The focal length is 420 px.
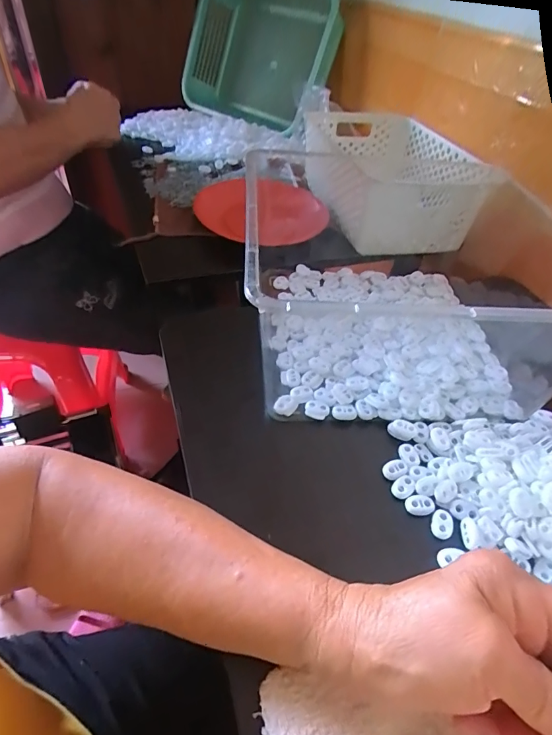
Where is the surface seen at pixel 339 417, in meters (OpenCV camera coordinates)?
(0.058, 0.046, 0.385)

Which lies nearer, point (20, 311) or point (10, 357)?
point (20, 311)

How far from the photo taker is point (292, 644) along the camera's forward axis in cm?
20.9

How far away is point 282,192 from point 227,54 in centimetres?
88.8

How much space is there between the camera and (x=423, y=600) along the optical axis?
0.193 meters

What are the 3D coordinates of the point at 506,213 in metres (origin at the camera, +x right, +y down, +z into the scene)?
(0.310, -0.207, 0.563)

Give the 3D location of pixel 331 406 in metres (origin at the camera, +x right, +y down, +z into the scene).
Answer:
(0.051, 0.036, 0.389)

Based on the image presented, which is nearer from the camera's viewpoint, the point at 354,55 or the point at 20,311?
the point at 20,311

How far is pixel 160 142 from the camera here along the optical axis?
90.0 cm

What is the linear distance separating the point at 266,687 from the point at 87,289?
2.299 feet

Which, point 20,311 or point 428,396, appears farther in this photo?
point 20,311

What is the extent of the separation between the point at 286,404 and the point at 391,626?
0.706ft

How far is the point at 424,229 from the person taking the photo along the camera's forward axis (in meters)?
0.583

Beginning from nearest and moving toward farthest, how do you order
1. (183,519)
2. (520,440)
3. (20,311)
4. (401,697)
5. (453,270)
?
(401,697) < (183,519) < (520,440) < (453,270) < (20,311)

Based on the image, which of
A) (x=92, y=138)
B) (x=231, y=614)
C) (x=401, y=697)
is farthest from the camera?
(x=92, y=138)

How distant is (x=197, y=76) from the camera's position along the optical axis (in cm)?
119.1

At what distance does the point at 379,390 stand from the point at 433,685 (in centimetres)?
25.5

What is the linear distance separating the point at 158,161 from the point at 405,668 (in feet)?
2.891

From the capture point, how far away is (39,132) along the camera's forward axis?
0.561m

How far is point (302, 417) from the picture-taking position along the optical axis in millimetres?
385

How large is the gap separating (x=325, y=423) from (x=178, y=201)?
1.570 feet

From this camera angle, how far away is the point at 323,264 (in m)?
0.583

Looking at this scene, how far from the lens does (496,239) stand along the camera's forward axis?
58.2cm
